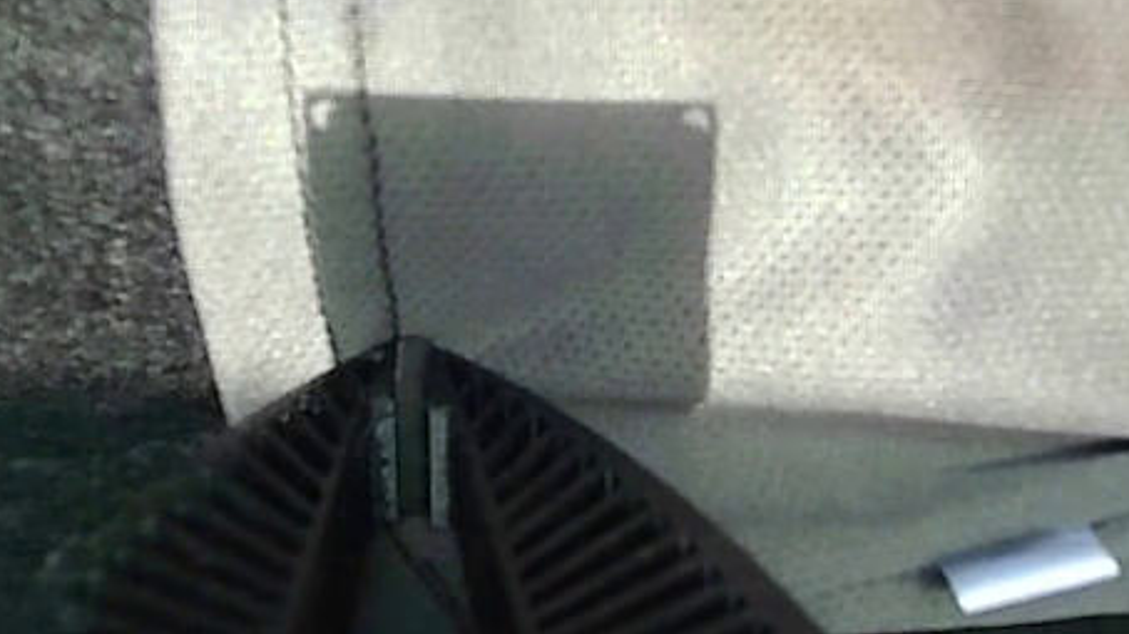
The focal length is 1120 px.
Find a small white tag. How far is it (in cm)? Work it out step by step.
Pixel: (1025, 570)
Edge pixels: (951, 588), (1105, 548)
Size in pixels = sqrt((1105 - 951)^2 + (588 - 548)^2) = 159 px
Physical size ≈ 2.0 cm
Distance from the camera = focal length * physical size / size in pixels = 1120 * 2.0 / 159 = 14.1 cm
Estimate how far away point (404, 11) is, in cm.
11.4
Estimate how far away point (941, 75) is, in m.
0.121
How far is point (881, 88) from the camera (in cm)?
12.0
